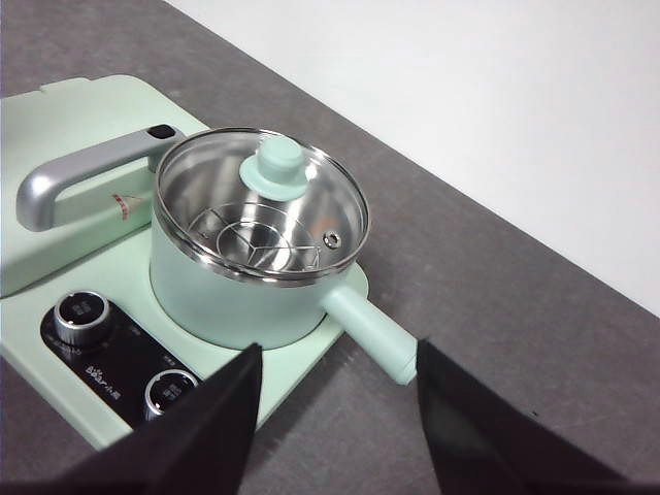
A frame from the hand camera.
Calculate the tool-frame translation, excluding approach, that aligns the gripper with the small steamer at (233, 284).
0.067 m left, 0.057 m down
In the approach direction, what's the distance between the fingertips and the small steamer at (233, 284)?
0.162 m
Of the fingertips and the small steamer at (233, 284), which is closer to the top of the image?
the small steamer at (233, 284)
